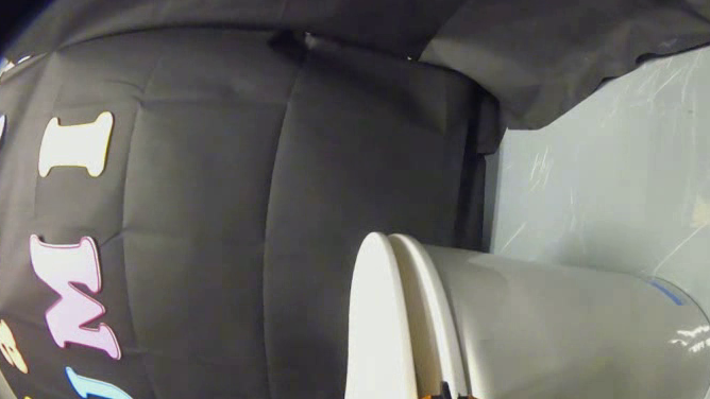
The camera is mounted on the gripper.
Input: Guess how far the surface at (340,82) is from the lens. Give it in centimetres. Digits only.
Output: 67.8
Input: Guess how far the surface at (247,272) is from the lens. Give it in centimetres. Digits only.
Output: 65.8
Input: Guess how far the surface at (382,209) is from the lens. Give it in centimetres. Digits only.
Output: 68.8
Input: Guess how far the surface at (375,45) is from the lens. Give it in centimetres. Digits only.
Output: 68.9
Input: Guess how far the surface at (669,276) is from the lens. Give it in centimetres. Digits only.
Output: 25.4
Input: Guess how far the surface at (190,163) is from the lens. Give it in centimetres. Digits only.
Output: 63.6
